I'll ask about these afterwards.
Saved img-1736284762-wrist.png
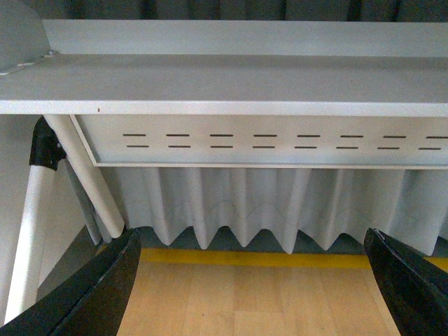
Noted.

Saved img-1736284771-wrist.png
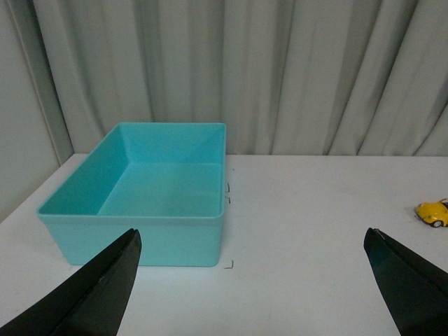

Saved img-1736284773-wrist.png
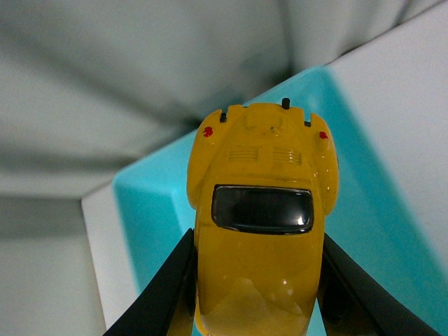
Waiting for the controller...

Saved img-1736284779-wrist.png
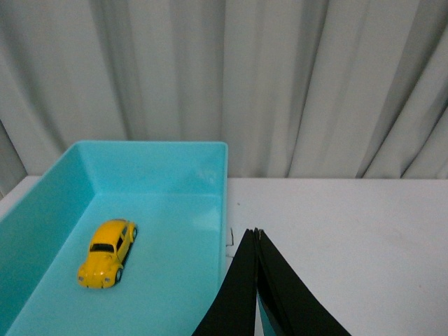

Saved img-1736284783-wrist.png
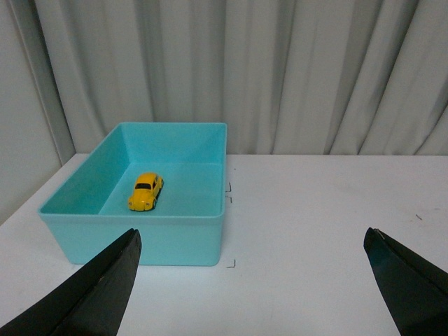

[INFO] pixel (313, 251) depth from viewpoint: 43 centimetres
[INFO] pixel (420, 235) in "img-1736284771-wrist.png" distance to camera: 47 centimetres
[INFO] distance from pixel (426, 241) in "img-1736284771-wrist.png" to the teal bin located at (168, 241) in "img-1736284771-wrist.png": 42 centimetres
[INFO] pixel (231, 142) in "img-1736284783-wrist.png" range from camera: 66 centimetres
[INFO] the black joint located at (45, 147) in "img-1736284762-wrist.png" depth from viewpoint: 52 centimetres
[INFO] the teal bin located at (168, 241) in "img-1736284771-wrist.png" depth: 37 centimetres
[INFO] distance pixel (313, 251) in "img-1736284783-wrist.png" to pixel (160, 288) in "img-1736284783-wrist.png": 23 centimetres
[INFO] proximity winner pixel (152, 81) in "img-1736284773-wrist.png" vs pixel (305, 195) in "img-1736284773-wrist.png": pixel (305, 195) in "img-1736284773-wrist.png"
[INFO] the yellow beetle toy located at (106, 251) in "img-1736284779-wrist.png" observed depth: 34 centimetres
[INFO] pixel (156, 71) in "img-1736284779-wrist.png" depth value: 41 centimetres
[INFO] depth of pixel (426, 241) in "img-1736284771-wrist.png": 45 centimetres
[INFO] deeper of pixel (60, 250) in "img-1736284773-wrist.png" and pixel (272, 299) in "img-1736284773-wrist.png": pixel (60, 250) in "img-1736284773-wrist.png"
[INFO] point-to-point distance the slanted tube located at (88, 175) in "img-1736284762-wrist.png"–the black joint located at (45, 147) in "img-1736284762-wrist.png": 9 centimetres
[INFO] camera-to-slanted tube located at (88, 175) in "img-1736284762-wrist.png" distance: 57 centimetres
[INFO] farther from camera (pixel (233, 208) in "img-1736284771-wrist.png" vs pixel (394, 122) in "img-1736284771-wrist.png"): pixel (394, 122) in "img-1736284771-wrist.png"
